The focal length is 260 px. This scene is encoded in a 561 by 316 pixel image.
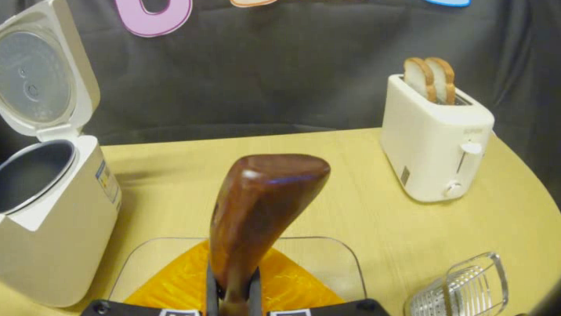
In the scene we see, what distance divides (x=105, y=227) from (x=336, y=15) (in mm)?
684

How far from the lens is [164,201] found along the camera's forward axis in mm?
406

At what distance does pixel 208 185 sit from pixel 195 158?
0.360 ft

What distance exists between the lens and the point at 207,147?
22.08 inches

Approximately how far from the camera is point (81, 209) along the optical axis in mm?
224

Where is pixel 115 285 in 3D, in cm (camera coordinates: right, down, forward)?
(-21.4, 20.9, 25.0)

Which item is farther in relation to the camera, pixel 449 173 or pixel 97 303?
pixel 449 173

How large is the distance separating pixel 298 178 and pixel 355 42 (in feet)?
2.035

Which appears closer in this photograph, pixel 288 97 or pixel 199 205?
pixel 199 205

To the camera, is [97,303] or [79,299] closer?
[97,303]

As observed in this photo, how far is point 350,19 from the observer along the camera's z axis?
0.524 metres

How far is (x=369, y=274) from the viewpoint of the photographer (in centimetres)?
27.4

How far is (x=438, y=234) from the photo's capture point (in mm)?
307

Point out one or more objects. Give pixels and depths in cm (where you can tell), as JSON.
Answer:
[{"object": "white toaster", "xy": [435, 142], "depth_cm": 30.7}, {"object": "clear shallow tray", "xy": [338, 259]}, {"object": "rice cooker", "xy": [36, 220], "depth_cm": 15.2}, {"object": "wooden spoon", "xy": [258, 216], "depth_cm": 7.6}, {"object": "clear chopstick holder", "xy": [459, 297]}]

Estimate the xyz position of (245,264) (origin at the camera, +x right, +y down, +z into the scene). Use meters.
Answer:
(-0.012, 0.047, 0.089)

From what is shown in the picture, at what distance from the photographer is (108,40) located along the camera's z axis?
50.9 cm

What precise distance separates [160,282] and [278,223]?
63mm

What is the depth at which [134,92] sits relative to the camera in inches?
24.54
